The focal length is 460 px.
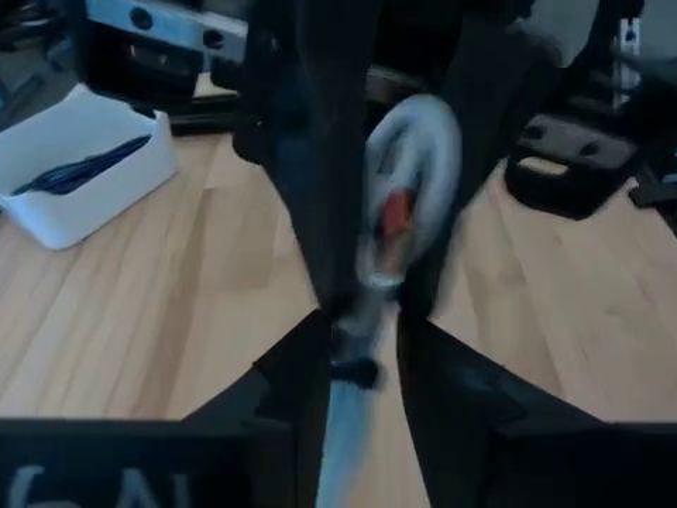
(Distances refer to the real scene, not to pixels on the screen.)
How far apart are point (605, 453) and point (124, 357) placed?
0.41m

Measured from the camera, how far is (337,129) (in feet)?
0.35

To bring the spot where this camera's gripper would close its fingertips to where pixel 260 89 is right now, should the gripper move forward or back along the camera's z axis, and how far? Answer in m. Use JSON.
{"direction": "forward", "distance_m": 0.019}

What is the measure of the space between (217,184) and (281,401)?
0.52 metres

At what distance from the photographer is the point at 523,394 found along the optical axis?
0.220ft

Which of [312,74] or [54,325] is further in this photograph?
[54,325]

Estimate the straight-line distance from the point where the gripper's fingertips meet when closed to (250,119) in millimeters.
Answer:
74

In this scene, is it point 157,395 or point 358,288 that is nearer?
point 358,288

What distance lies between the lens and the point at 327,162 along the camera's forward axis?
0.336 feet

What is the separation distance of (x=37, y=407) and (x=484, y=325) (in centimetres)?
37.3

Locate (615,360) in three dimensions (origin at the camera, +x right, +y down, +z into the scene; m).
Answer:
(0.216, 0.083, 0.356)

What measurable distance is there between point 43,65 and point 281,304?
3.60 metres

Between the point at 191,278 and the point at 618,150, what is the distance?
1.249ft

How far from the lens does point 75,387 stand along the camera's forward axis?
370 mm

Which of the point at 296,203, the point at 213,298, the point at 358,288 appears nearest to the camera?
the point at 358,288

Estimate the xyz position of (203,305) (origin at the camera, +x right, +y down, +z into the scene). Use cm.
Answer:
(-12.5, 4.8, 42.1)

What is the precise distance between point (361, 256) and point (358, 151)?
0.03m

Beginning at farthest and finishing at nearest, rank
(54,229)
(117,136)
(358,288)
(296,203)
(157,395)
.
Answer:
(117,136) → (54,229) → (157,395) → (296,203) → (358,288)

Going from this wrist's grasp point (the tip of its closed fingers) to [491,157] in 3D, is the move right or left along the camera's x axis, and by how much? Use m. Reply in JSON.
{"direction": "right", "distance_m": 0.032}

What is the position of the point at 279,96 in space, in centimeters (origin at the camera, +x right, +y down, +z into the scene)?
(-1.6, -4.4, 12.8)

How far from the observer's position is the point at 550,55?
12.4cm

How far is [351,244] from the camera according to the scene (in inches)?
3.81

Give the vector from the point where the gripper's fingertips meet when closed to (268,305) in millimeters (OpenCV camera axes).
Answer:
(-72, 27, 306)

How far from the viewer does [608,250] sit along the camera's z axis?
1.420 feet

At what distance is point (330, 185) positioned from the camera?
0.10 m

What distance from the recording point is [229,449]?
0.03 m
